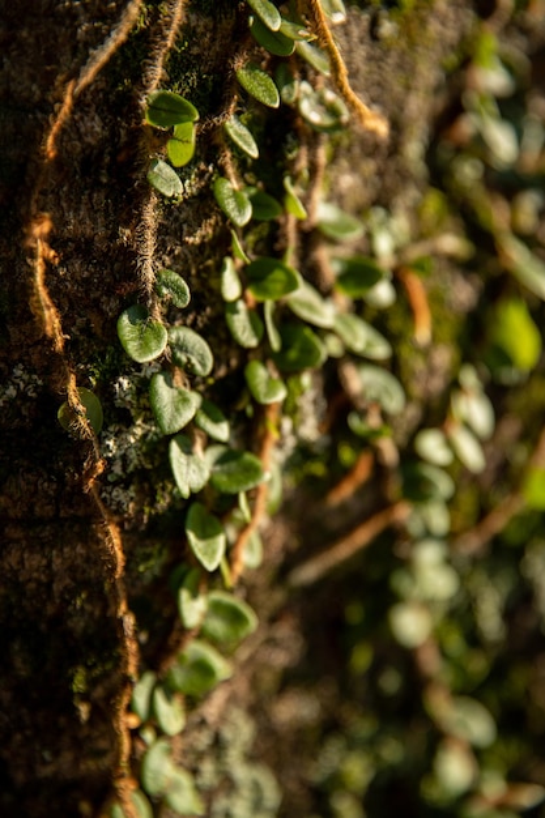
**Please estimate the real-world length of the green leaf at pixel (205, 536), taking its longest visible dimension.**
close to 15 millimetres

**Distance between the green leaf at pixel (205, 536) and the brown aerial root at pixel (259, 493) please**
Just about 18 millimetres.

**What would you say the width of the brown aerial root at pixel (259, 493) is?**
Close to 3 millimetres.

**How wide is the green leaf at pixel (205, 536) where the fingers would close on it?**
Around 8 millimetres, I'd say.

